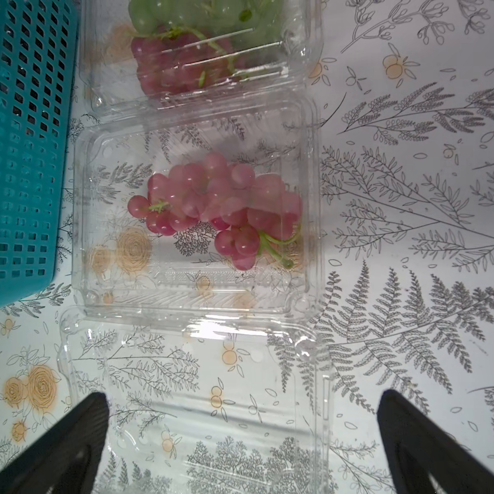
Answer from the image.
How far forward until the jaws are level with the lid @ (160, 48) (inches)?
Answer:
7.2 inches
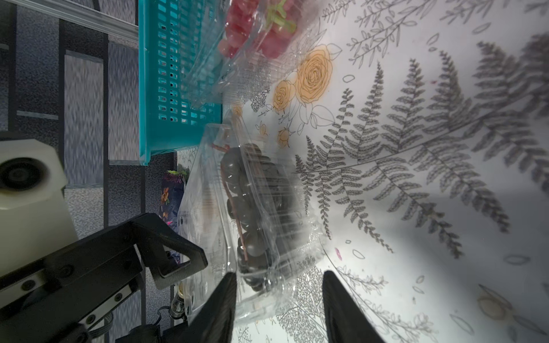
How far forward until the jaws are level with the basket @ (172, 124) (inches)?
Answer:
7.6 inches
